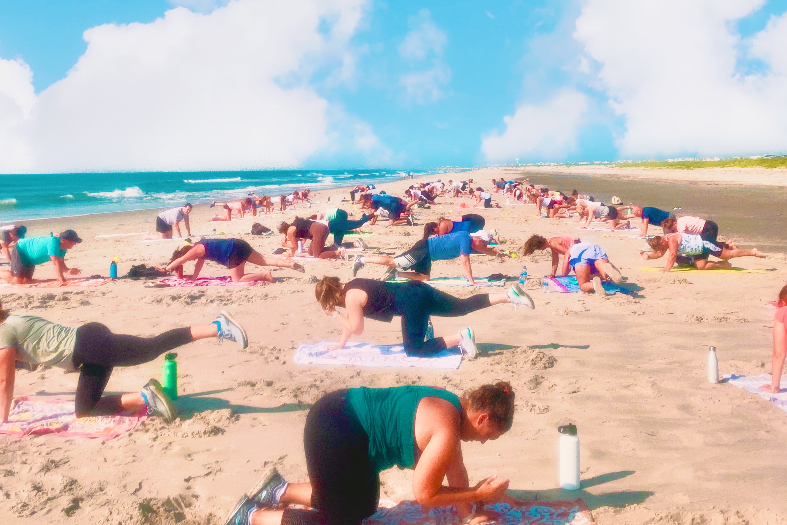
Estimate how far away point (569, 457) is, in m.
4.429
